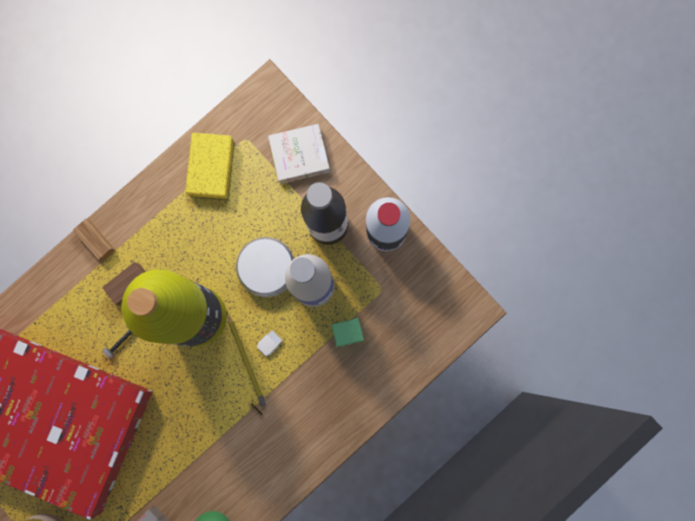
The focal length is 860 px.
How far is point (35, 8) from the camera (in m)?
2.02
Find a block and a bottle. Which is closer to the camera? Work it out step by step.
Block: at (347, 333), depth ~ 122.1 cm
Bottle: at (325, 214), depth ~ 108.7 cm
Depths: 108.7 < 122.1
Closer: bottle
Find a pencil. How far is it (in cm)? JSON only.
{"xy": [246, 360], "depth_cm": 124.0}
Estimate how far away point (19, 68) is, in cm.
200.0
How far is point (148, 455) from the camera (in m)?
1.24
